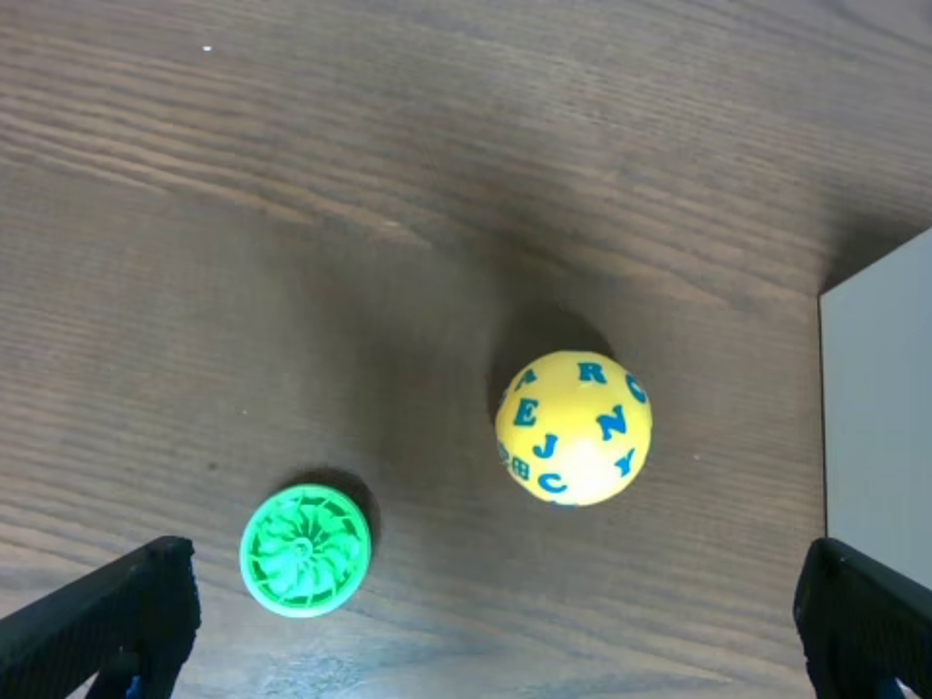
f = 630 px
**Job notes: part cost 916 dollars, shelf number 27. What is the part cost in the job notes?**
916 dollars

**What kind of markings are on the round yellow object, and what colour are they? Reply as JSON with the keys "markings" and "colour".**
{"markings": "letters", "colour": "blue"}

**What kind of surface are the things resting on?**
a brown wood-grain surface

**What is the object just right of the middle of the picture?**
a yellow ball

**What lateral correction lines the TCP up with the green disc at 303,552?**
left by 2.9 inches

